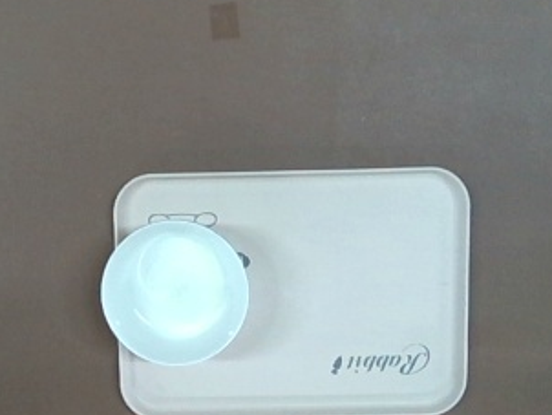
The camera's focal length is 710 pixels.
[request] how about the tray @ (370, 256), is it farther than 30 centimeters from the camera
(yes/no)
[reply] yes
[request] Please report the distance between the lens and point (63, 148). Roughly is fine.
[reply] about 60 centimeters
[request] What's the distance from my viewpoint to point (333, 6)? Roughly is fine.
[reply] about 62 centimeters
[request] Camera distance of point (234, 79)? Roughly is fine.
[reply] about 61 centimeters
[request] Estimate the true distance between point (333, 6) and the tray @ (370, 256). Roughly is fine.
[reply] about 22 centimeters
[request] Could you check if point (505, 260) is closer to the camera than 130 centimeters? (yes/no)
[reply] yes
